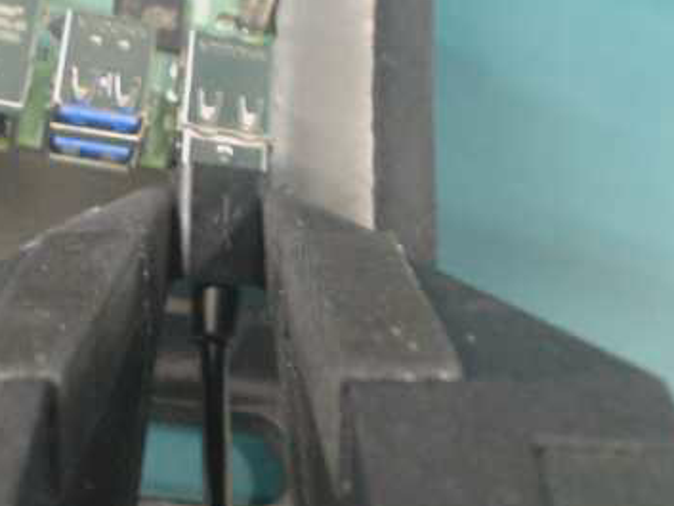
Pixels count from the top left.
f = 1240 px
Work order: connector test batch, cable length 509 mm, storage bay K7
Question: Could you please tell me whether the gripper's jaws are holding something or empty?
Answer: Holding a black plug

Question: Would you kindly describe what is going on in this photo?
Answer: Two dark gripper jaws hold a black connector with a black cable, lined up with a metal port on a green circuit board. Another metal port with blue inside sits to the left. A pale grey strip with a dark edge runs beside the board, and the surface on the right is teal.

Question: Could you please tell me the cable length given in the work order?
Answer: 509 mm

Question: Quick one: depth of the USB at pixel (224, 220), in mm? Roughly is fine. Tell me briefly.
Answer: About 164 millimetres.

